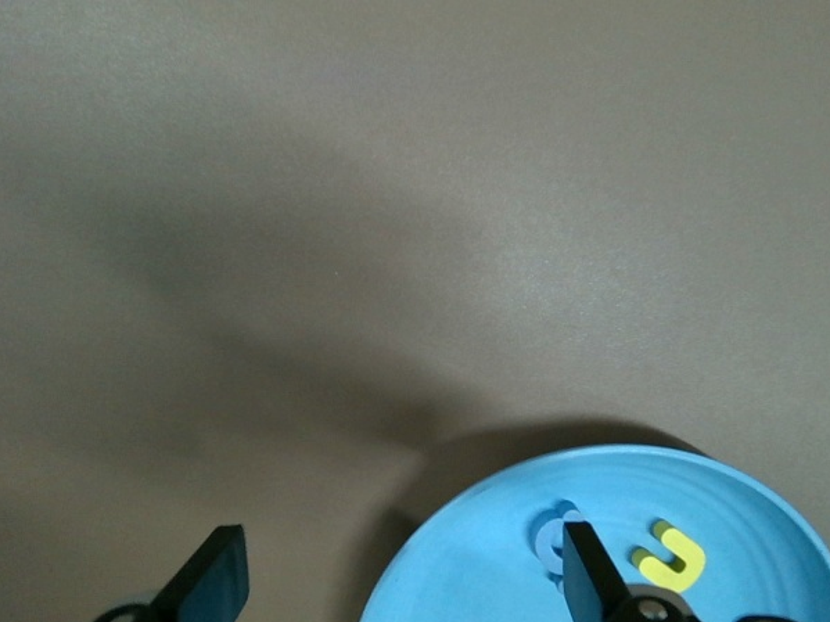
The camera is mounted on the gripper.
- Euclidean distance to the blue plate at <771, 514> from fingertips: 0.14 m
